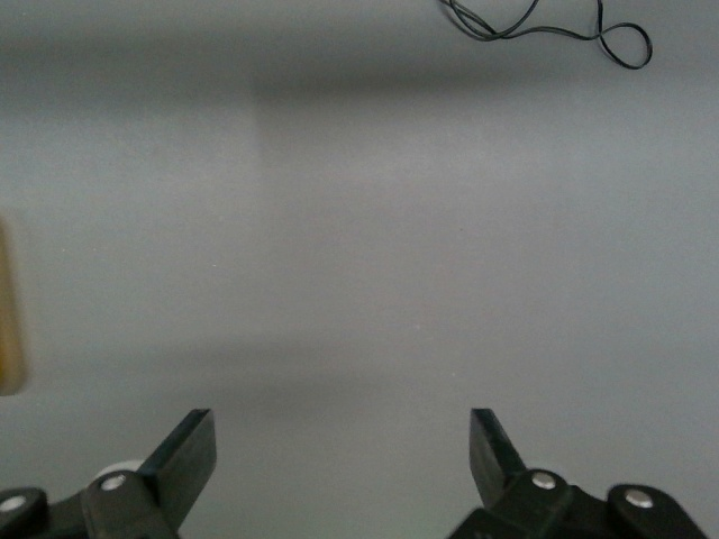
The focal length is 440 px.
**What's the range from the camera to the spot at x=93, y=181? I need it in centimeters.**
About 58.1 cm.

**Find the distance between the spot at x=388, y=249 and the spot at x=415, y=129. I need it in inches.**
It's about 6.5 in.

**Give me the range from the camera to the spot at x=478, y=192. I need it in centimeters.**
It's about 59.0 cm away.

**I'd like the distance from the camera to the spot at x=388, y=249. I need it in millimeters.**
The spot at x=388, y=249 sits about 597 mm away.

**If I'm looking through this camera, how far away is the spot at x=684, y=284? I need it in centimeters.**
Its depth is about 60.9 cm.

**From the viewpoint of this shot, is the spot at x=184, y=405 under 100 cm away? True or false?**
true

